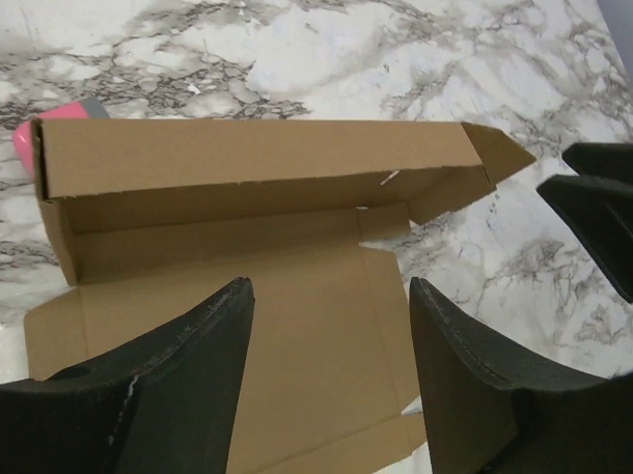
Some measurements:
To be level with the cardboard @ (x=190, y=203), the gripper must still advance 97 mm.
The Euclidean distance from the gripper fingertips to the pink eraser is 208 mm.
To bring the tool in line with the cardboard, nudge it left.
